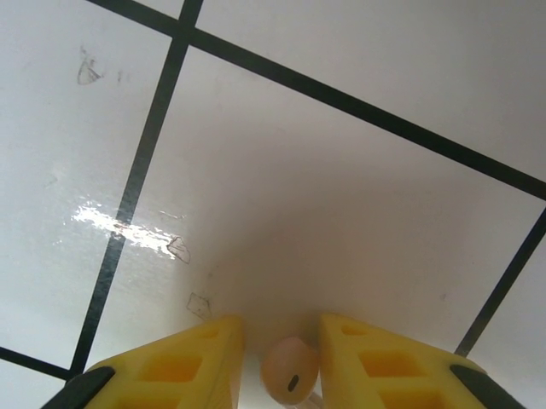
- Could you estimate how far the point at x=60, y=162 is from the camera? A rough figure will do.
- 8 centimetres
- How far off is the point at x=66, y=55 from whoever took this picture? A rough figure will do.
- 8 centimetres
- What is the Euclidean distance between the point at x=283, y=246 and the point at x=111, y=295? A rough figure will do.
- 5 centimetres
